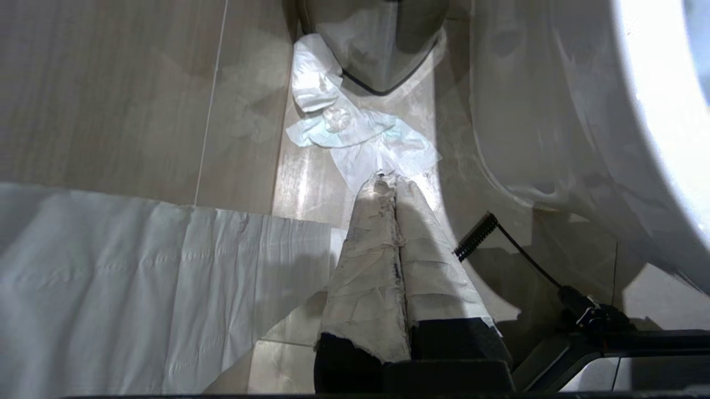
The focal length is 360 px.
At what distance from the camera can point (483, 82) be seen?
583 millimetres

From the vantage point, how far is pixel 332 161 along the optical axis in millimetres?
638

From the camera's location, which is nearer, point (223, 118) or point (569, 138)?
point (569, 138)

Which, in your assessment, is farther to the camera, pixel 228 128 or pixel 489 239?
pixel 489 239

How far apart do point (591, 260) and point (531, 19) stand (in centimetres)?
41.4

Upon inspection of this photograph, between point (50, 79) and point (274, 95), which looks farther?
point (274, 95)

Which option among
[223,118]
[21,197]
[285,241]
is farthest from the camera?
[223,118]

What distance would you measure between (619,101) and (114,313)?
288 mm

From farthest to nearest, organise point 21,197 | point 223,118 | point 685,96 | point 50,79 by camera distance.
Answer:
point 223,118 → point 685,96 → point 50,79 → point 21,197

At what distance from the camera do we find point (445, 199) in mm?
625

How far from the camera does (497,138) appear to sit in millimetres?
564

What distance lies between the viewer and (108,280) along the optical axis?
0.369 feet

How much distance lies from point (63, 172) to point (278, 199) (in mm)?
434

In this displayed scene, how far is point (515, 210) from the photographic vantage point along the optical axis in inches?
24.60

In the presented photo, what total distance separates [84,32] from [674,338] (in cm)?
57.0

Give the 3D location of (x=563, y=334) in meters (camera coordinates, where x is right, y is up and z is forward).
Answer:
(0.238, -0.152, 0.421)

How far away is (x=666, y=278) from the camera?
2.023 ft

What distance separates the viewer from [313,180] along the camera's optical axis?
63.7cm

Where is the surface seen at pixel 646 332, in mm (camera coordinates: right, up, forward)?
(324, -144, 408)

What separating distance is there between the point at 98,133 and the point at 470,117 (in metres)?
0.555

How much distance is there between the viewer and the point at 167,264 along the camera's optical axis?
146 mm

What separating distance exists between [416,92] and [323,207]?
0.850 ft

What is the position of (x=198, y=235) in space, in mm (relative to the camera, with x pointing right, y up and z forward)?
(-74, -15, 170)
